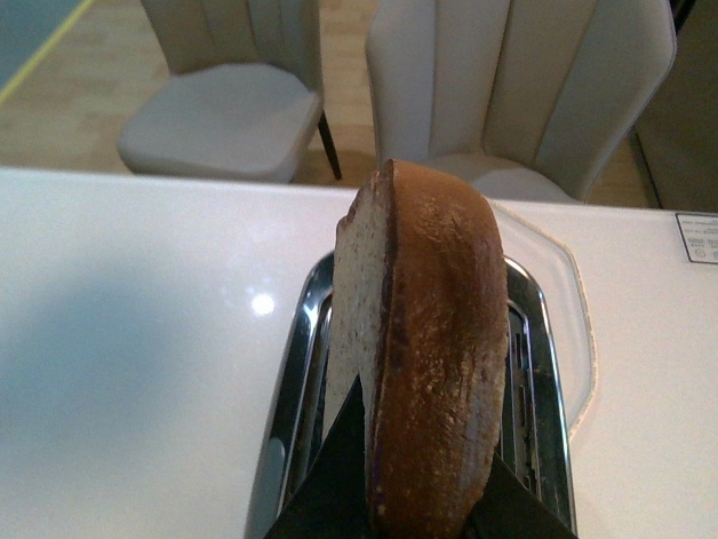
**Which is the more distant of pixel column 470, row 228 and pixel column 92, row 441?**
Pixel column 92, row 441

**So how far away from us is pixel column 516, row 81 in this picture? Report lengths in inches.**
35.0 inches

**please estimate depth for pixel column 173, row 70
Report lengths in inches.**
49.7 inches

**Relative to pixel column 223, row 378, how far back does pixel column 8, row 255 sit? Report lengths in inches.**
4.0 inches

